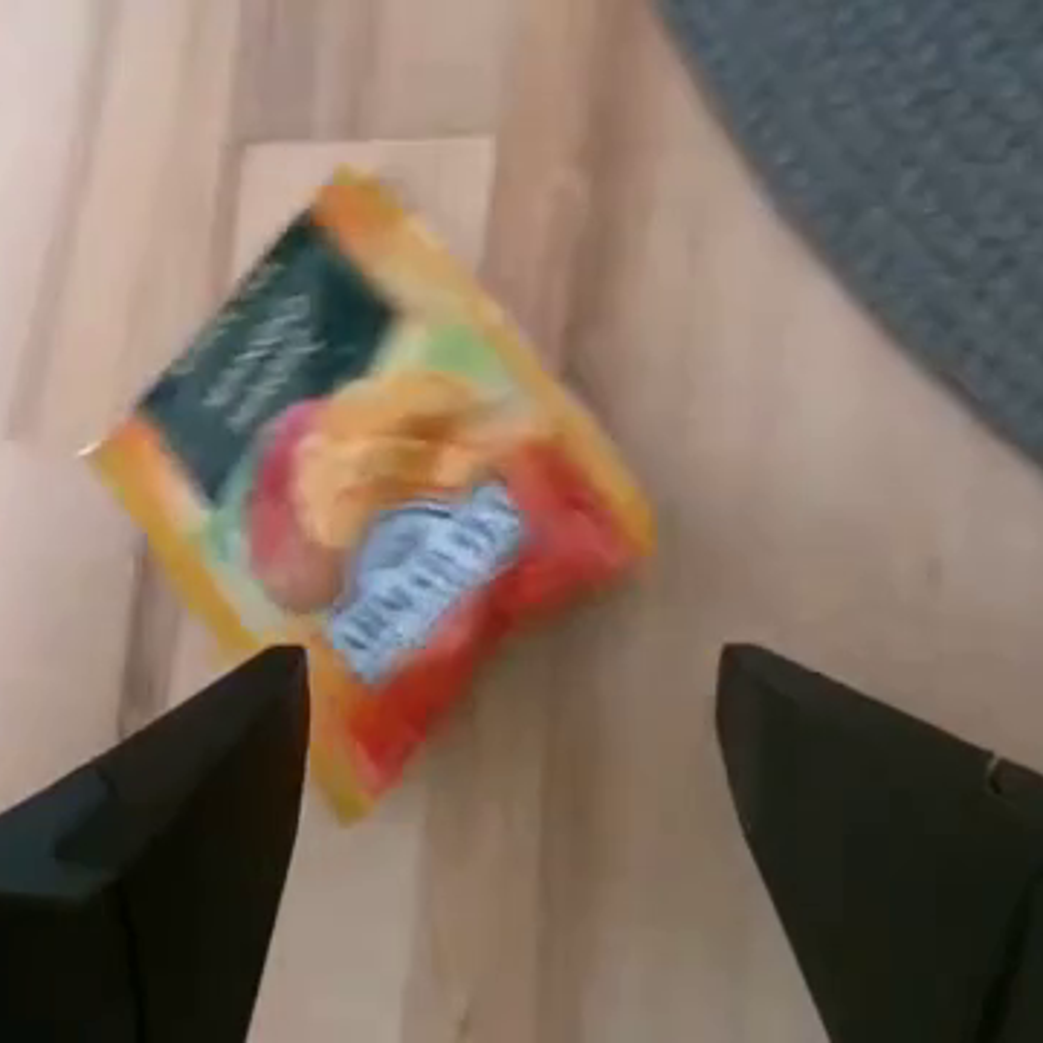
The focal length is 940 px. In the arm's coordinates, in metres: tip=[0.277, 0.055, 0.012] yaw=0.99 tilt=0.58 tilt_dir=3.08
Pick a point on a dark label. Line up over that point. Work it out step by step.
Dark label: at (288, 346)
Going straight down, the gripper lands at: (556, 689)
Offset right in the image ≈ -0.036 m
Offset up in the image ≈ 0.049 m
Image right, in the arm's axes = (cos(yaw), sin(yaw)) = (cos(0.99), sin(0.99)) = (0.549, 0.836)
Image up, in the arm's axes = (-sin(yaw), cos(yaw)) = (-0.836, 0.549)
Move = offset right × image right + offset up × image up = -0.036 × (0.549, 0.836) + 0.049 × (-0.836, 0.549) = (-0.061, -0.003) m
Target = tip + move = (0.277, 0.055) + (-0.061, -0.003) = (0.216, 0.052) m
Length of the move = √((-0.061)² + (-0.003)²) = 0.061 m
Lined up already (within 0.02 m)? 0.061 ≥ 0.02, so no
